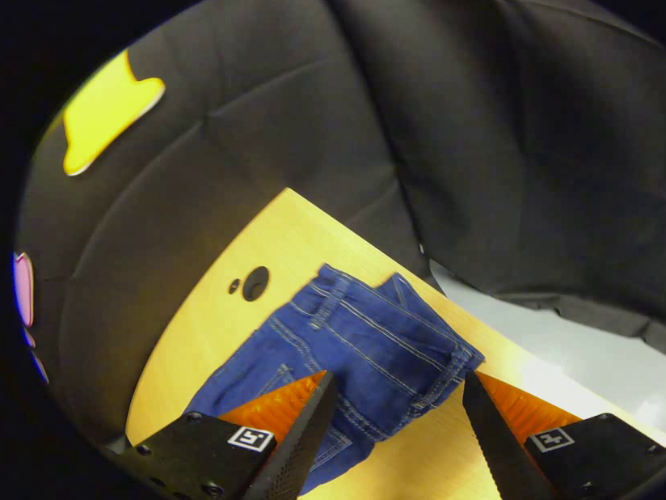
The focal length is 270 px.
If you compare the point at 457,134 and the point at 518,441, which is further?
the point at 457,134

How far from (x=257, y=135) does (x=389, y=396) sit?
0.41m

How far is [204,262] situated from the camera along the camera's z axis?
40.8 cm

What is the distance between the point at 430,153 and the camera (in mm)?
448

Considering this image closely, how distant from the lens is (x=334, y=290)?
0.783 ft

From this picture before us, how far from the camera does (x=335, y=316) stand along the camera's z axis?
22.2cm

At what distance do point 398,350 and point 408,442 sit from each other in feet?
0.28

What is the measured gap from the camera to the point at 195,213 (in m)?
0.37

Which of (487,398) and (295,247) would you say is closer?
(487,398)

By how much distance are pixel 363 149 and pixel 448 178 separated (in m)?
0.19

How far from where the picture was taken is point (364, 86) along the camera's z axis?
0.40 m

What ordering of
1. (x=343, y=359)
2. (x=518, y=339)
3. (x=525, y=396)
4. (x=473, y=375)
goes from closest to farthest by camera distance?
(x=525, y=396) < (x=473, y=375) < (x=343, y=359) < (x=518, y=339)

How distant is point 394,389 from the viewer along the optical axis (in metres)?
0.16

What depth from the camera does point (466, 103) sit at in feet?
1.03

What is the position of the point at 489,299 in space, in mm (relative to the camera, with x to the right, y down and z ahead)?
(554, 200, 784)

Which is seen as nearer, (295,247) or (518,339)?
(295,247)

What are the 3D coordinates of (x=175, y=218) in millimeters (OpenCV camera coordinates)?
(-250, -60, 347)

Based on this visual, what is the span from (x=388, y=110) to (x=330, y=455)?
563 mm

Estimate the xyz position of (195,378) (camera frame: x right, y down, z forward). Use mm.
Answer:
(-207, 189, 282)

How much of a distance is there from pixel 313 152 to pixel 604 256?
2.017ft

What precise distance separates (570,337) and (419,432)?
865 mm

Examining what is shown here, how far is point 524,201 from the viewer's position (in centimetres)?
38.1

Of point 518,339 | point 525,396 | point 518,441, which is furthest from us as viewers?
point 518,339
